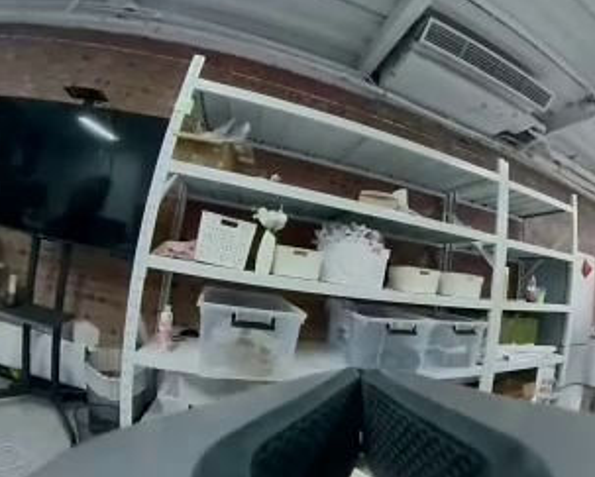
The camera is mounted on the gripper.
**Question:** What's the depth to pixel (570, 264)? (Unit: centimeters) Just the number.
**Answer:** 186.2

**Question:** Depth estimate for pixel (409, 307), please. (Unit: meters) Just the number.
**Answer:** 2.024

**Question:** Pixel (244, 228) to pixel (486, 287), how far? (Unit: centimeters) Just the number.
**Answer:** 217.9

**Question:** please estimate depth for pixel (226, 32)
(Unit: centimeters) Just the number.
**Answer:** 187.7

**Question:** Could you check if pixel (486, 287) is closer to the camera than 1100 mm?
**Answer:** no

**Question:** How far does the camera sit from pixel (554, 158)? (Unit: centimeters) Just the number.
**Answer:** 228.3

